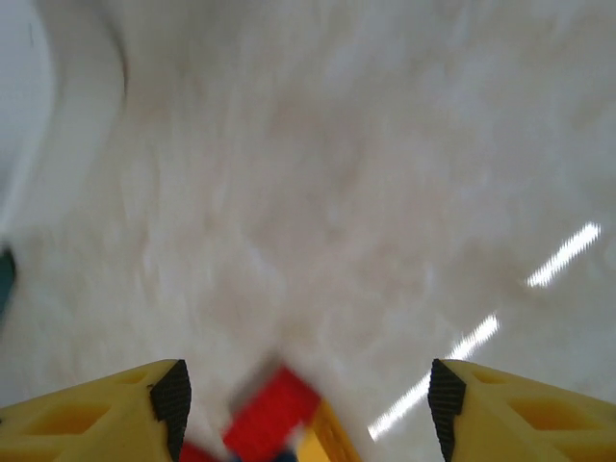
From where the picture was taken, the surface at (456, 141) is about 7.3 inches away.
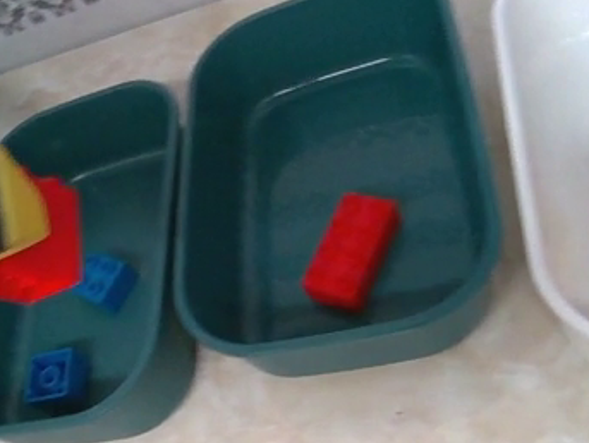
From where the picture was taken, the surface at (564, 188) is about 14.9 inches away.
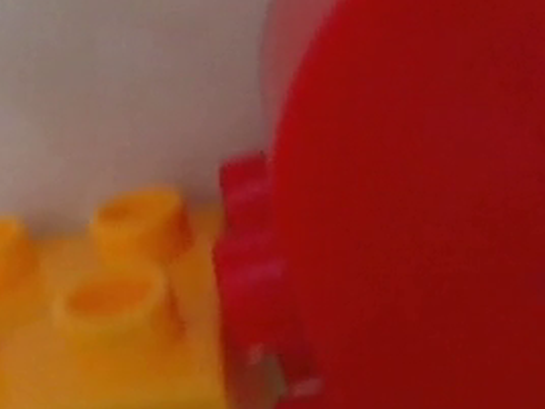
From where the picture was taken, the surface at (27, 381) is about 2.3 inches away.
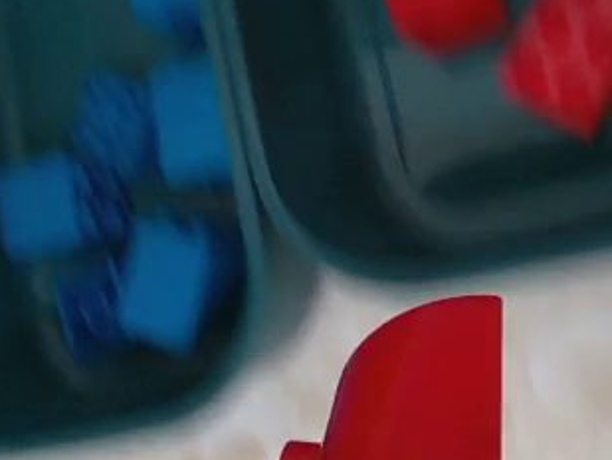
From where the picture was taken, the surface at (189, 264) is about 10.9 inches away.
